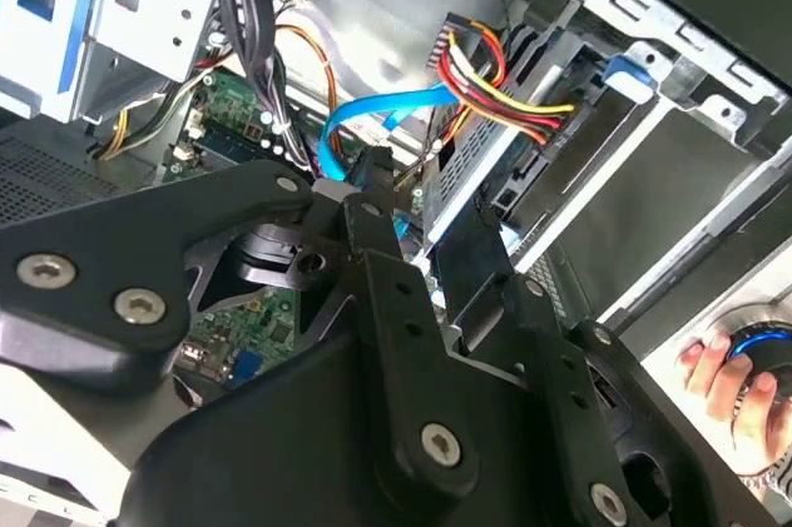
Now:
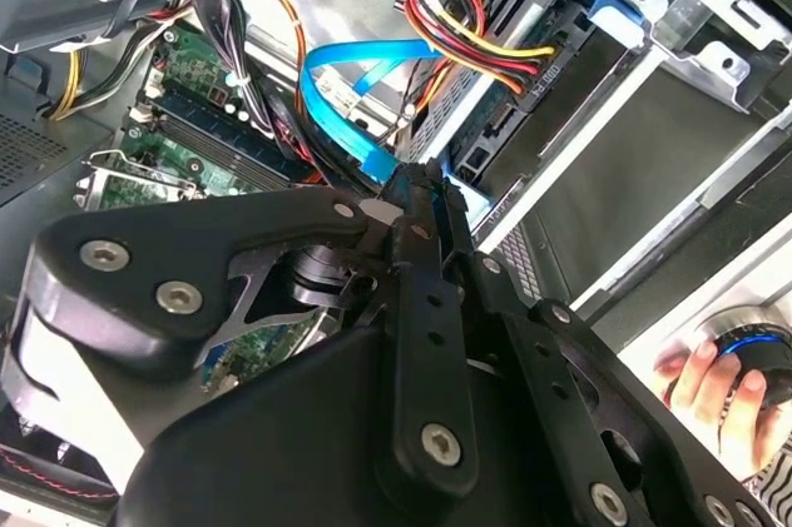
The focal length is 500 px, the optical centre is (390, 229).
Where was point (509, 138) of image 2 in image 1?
[534, 180]
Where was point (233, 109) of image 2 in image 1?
[268, 144]
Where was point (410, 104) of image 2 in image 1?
[437, 138]
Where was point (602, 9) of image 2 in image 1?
[614, 73]
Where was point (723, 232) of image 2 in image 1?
[728, 257]
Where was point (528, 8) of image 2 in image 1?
[548, 67]
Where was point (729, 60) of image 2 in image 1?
[728, 110]
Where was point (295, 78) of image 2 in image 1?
[325, 113]
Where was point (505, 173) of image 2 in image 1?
[532, 209]
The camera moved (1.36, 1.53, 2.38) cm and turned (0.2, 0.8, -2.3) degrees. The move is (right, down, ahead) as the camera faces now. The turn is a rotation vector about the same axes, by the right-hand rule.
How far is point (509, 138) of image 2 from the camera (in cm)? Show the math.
Match in image 1: (534, 180)
Lens distortion: small
Corrected for the turn = (534, 180) rotated by (-0.2, -0.8, 2.3) degrees = (528, 188)
Parallax in y = 188 - 138 = 50 px
Pixels from centre = 188 - 229 = -41 px
Depth = (focal length · move down - pixels from centre · move ahead) / parallax = (500 · 1.53 - (-41) · 2.38) / 50 = (765 - (-97.58)) / 50 = 862.58 / 50 = 17.3 cm
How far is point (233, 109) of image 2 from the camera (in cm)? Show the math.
Match in image 1: (268, 144)
Lens distortion: small
Corrected for the turn = (268, 144) rotated by (-0.2, -0.8, 2.3) degrees = (264, 141)
Parallax in y = 141 - 109 = 32 px
Pixels from centre = 141 - 229 = -88 px
Depth = (focal length · move down - pixels from centre · move ahead) / parallax = (500 · 1.53 - (-88) · 2.38) / 32 = (765 - (-209.44)) / 32 = 974.44 / 32 = 30.5 cm
